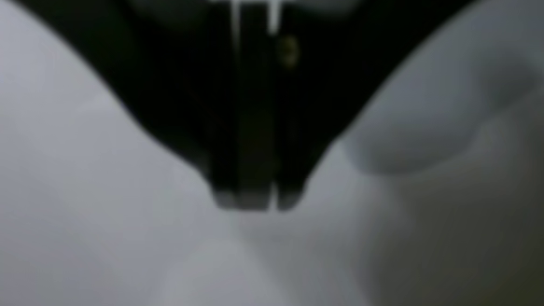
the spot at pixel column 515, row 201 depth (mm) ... 194
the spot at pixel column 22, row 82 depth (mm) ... 165
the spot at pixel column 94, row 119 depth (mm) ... 170
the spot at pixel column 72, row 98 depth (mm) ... 168
